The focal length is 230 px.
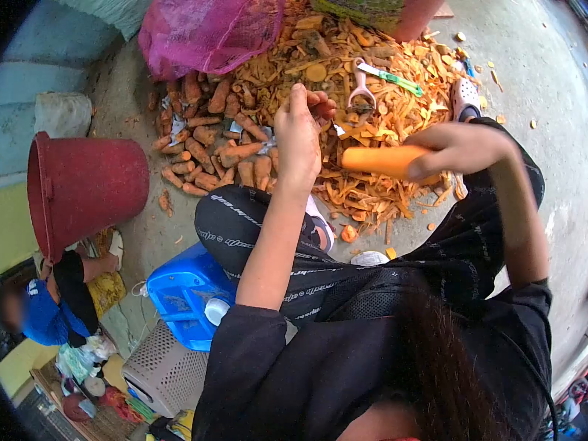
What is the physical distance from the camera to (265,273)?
288 mm

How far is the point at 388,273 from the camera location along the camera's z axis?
324mm

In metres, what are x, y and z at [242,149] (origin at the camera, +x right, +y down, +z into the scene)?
(-0.162, -0.217, 0.664)

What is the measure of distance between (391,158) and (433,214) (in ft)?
1.75

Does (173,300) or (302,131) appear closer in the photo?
(302,131)

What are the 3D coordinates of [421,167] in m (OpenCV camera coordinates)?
(0.122, -0.052, 0.189)

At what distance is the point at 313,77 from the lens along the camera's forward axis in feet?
1.51

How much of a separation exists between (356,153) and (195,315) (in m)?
0.51

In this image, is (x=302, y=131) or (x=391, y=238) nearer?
(x=302, y=131)

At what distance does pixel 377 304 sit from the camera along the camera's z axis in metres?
0.30

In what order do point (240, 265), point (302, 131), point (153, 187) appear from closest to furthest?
point (302, 131) → point (240, 265) → point (153, 187)

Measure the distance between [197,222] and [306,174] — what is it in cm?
18.9

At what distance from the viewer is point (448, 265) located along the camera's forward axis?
29.7 cm

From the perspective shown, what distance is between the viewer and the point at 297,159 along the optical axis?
0.791ft

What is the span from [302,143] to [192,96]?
585 mm

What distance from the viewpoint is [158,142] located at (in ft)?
2.30

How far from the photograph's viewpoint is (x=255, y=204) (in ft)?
1.19

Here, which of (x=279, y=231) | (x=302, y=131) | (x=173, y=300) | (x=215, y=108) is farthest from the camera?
(x=215, y=108)

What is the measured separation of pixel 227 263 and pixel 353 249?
0.49m

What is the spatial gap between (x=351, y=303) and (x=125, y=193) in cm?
90.5

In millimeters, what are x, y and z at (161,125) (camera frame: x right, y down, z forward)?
(-525, -369, 717)

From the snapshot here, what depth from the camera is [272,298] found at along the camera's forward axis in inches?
12.03

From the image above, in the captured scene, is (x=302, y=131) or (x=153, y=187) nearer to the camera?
(x=302, y=131)
